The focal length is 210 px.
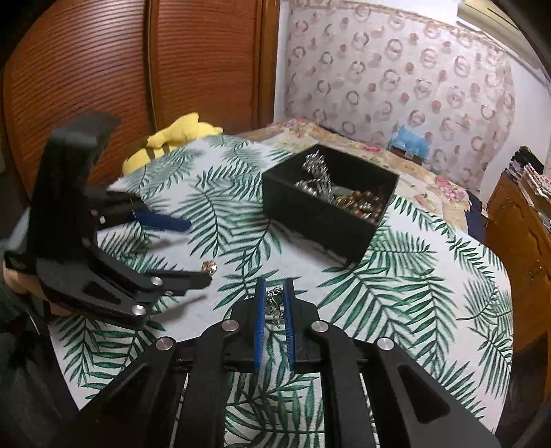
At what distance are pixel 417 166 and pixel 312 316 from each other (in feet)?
4.603

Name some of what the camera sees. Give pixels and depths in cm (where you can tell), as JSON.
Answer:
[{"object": "black open box", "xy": [310, 216], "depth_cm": 20.9}, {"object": "patterned curtain", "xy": [396, 69], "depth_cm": 120.6}, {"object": "yellow plush toy", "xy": [172, 137], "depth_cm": 62.5}, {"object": "brown bead bracelet", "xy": [365, 203]}, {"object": "silver chain", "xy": [275, 303]}, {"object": "small gold flower brooch", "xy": [209, 267]}]

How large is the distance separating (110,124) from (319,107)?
224.8cm

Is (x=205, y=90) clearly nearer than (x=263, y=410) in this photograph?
No

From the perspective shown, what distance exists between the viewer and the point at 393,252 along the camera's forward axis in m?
0.218

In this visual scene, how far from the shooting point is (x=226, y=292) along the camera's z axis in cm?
18.1

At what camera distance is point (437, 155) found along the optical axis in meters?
1.416

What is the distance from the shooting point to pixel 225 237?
0.751ft

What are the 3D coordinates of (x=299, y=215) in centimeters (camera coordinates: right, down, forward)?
(2.6, -1.7, 21.7)

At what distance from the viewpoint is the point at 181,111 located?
849 millimetres

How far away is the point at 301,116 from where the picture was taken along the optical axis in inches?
81.60

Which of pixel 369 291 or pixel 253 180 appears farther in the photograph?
pixel 253 180

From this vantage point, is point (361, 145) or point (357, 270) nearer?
point (357, 270)

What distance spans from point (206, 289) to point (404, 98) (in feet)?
6.862

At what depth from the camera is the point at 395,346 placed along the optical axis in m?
0.061

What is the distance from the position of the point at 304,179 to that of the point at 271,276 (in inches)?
6.30

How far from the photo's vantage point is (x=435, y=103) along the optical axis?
1.178m

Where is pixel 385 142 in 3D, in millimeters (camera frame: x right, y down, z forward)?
(1063, -860, 1703)
